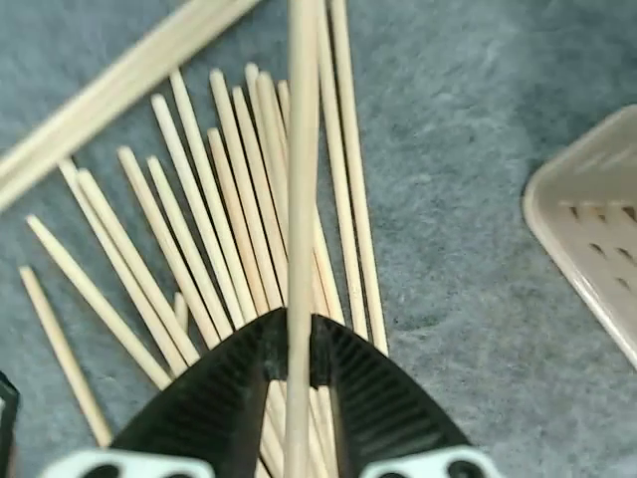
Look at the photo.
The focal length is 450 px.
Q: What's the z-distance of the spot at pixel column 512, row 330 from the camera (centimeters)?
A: ~19.6 centimeters
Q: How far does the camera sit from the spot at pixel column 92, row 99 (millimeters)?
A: ~185 millimeters
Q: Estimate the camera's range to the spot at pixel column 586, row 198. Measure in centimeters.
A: ~15.0 centimeters
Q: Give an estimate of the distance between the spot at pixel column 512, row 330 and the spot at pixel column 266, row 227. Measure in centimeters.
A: ~11.5 centimeters
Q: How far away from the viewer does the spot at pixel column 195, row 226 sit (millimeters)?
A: ~191 millimeters
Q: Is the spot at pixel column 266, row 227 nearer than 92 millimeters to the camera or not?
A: nope
